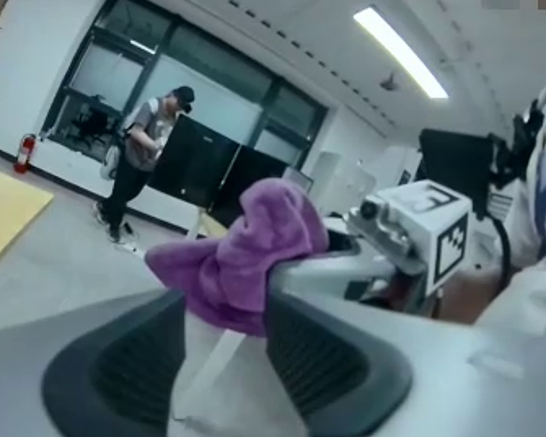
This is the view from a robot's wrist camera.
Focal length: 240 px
Q1. How far away does the spot at pixel column 201, row 31 sit from the point where this was shot? Report lengths in m. Reply in plain English.
A1. Its depth is about 2.5 m.

Q2. What's nearer the camera in this picture, the spot at pixel column 64, row 224 or the cloth at column 243, row 253? Reply in plain English.
A2. The cloth at column 243, row 253 is closer.

Q3. What depth does the camera see the spot at pixel column 317, row 31 at? Report lengths in m. Reply in plain English.
A3. About 2.2 m.

Q4. Guess how far the spot at pixel column 344, row 165 is from the lens. Report lengths in m. Reply in plain English.
A4. Estimated at 3.2 m.

